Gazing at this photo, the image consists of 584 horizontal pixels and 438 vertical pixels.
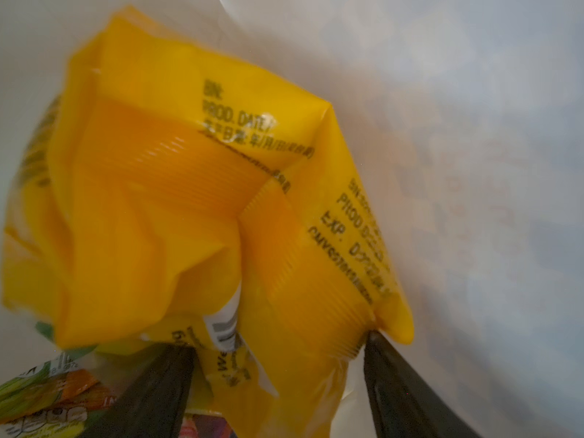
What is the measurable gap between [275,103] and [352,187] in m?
0.03

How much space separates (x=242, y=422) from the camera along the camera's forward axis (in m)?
0.09

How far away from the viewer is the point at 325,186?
7.0 centimetres

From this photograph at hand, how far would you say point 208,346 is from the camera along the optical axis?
0.248 ft

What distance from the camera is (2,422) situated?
10.8 centimetres

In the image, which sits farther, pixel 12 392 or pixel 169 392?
pixel 12 392

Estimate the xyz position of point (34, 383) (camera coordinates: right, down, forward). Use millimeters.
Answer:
(-129, 77, 116)

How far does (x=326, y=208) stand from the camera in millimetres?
72

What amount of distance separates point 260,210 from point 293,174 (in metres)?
0.01

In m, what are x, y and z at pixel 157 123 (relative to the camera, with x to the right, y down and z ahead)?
(-0.030, -0.020, 0.052)

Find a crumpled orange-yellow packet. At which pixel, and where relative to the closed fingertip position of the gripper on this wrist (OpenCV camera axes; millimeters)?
(164,212), offset (-24, -48, -40)

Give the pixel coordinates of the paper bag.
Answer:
[489, 152]

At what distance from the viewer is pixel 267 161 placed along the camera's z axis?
68mm

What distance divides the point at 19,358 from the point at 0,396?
0.02 metres

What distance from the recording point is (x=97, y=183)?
1.98 inches

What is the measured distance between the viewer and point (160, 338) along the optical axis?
0.234 feet

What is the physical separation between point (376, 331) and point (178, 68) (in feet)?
0.32

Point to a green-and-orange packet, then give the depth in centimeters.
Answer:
(35,398), 11.4 centimeters

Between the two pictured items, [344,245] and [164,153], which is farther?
[344,245]
